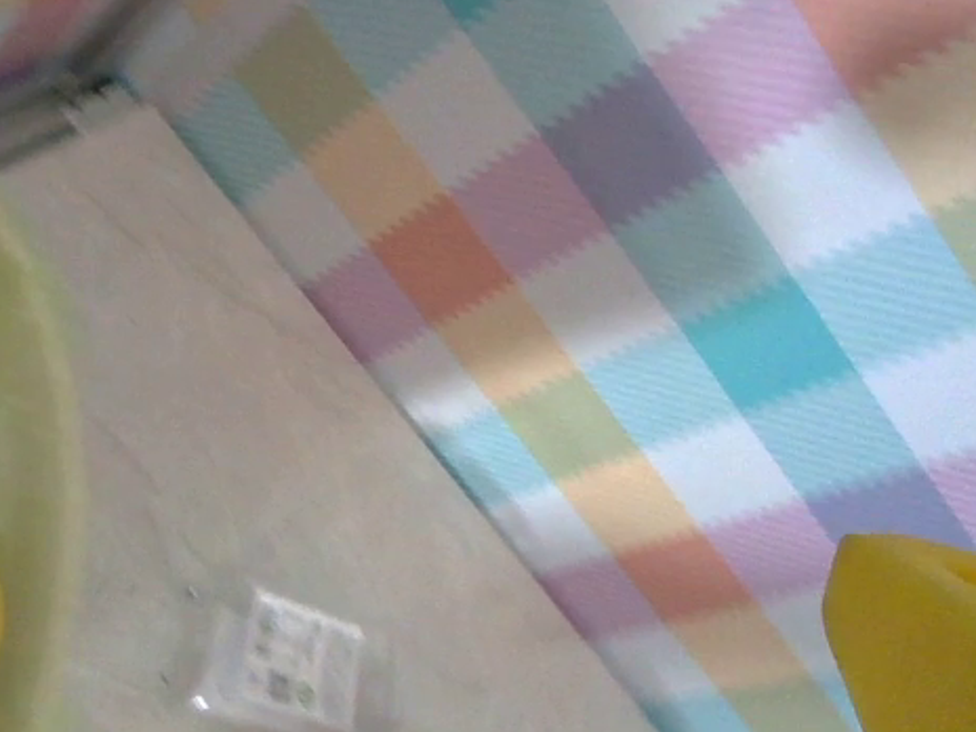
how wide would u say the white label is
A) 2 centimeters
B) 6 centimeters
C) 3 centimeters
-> B
